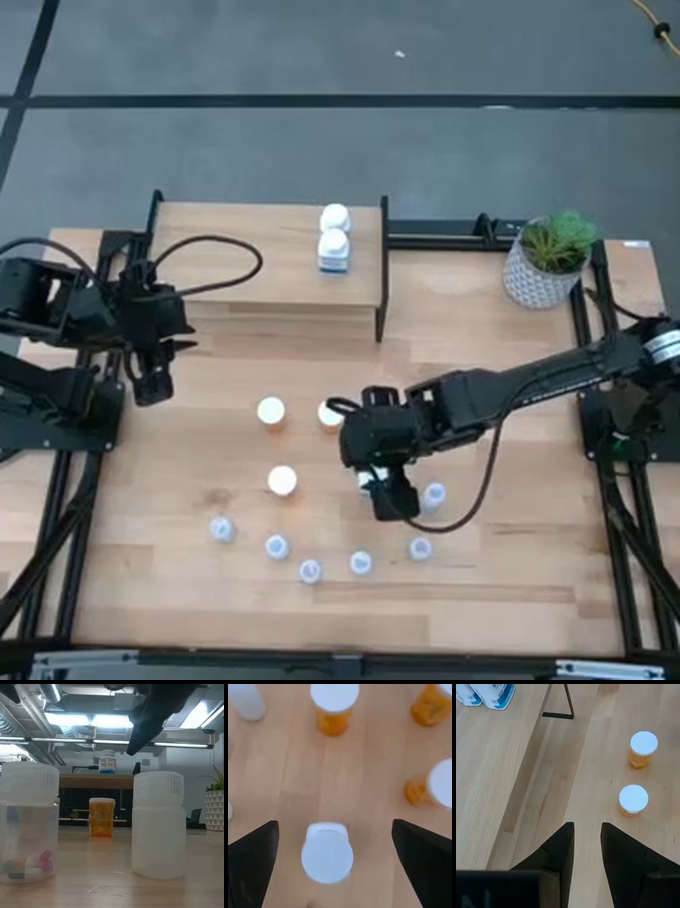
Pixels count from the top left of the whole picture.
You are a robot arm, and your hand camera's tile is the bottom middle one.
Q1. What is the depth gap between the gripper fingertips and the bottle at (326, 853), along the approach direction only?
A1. Roughly 3.0 centimeters.

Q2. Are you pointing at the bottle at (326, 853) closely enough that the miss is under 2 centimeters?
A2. No

